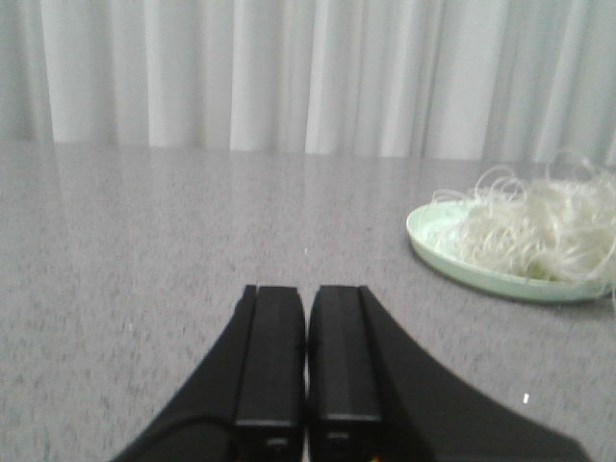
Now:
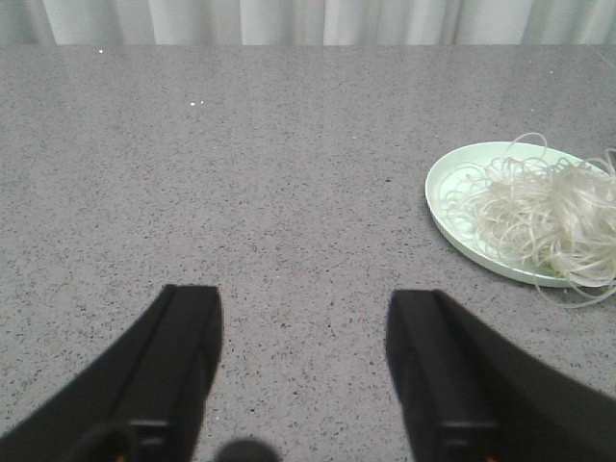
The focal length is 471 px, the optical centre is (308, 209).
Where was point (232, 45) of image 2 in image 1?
[220, 149]
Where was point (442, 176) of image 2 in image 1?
[421, 223]
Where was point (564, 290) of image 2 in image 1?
[559, 305]
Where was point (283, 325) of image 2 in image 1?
hidden
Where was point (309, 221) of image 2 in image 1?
[290, 252]
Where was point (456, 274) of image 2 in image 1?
[444, 292]
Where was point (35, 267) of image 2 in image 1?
out of view
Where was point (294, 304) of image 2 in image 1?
hidden
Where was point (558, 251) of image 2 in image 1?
[544, 248]
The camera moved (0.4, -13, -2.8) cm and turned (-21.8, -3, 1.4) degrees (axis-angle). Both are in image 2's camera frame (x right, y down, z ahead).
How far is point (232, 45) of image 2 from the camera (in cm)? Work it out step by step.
In image 1: (220, 149)
Lens distortion: small
With the camera's turn undone = (220, 149) rotated by (21.8, 3, -1.4) degrees = (232, -49)
Disparity in y = -49 - 45 = -94 px
Pixels from centre = -49 - 209 = -258 px
Depth = (focal length * move down - pixels from centre * move ahead) / disparity = (471 * (-13) - (-258) * (-2.8)) / (-94) = (-6123 - 722.4) / (-94) = -6845.4 / (-94) = 72.8 cm
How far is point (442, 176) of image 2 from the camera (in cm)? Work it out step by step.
In image 1: (421, 223)
Lens distortion: small
With the camera's turn undone = (421, 223) rotated by (21.8, 3, -1.4) degrees = (454, 32)
Disparity in y = 32 - 176 = -144 px
Pixels from centre = 32 - 209 = -177 px
Depth = (focal length * move down - pixels from centre * move ahead) / disparity = (471 * (-13) - (-177) * (-2.8)) / (-144) = (-6123 - 495.6) / (-144) = -6618.6 / (-144) = 46.0 cm
